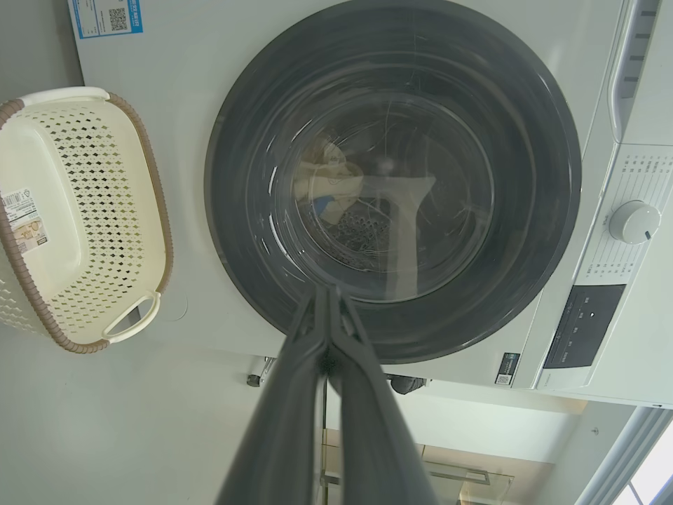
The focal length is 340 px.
A gripper closing on the white dial seen at (633, 221) needs an opening of about 0.05 m.
The distance between the lens and the door seen at (528, 211) is 0.41 m.
The direct distance between the white dial seen at (633, 221) and the door seen at (528, 211) works out to 0.13 m.
The distance from the camera to the clothes seen at (324, 176) comes out to 0.55 m.
